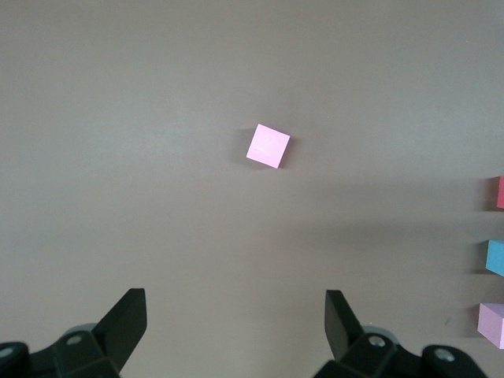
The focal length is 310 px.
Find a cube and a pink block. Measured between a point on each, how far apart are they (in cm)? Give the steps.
Cube: at (491, 322), depth ≈ 58.6 cm
Pink block: at (268, 145), depth ≈ 54.4 cm
Offset across the image ≈ 54.7 cm
Depth offset = 58.6 - 54.4 = 4.2 cm
Straight-line distance = √(offset across the image² + depth offset²) = √(54.7² + 4.2²) = 54.9 cm
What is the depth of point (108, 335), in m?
0.115
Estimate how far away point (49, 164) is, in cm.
62.7
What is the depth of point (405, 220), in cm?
60.4
